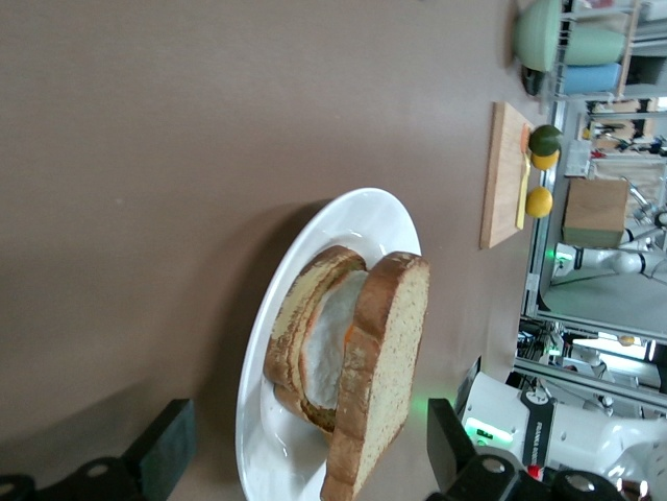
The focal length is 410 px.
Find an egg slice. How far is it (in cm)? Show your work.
Position in the image: (323, 349)
Edge pixels: (312, 403), (341, 281)
Size in the image = √((341 − 312)² + (403 − 281)²) = 125 px
Physical size ≈ 7.5 cm
Distance from the camera = focal length × physical size / size in the image = 410 × 7.5 / 125 = 24.6 cm
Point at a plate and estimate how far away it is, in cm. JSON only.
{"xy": [281, 449], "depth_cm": 24.8}
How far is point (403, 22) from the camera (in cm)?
33.4
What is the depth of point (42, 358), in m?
0.139
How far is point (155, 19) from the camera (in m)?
0.156
